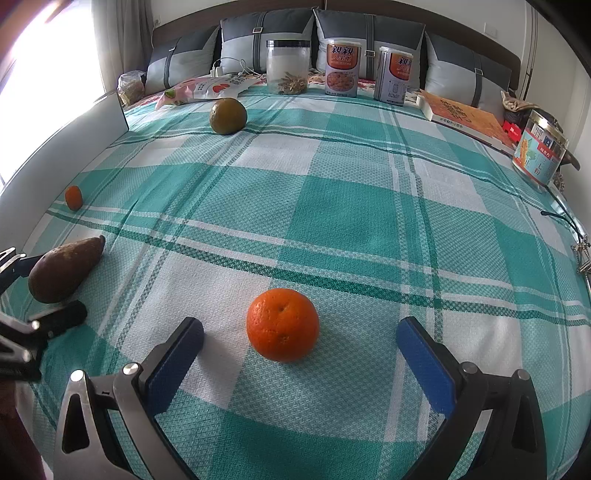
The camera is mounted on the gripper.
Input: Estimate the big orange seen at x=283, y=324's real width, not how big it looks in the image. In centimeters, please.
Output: roughly 3.2cm
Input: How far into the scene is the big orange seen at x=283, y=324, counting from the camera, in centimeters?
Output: roughly 8.9cm
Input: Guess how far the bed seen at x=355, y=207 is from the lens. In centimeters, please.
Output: roughly 16.2cm
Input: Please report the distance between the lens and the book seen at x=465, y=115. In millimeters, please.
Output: roughly 305mm
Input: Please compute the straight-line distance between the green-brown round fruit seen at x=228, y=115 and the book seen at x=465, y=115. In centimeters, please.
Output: roughly 45.0cm
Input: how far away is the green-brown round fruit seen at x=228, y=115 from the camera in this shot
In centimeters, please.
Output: roughly 22.4cm
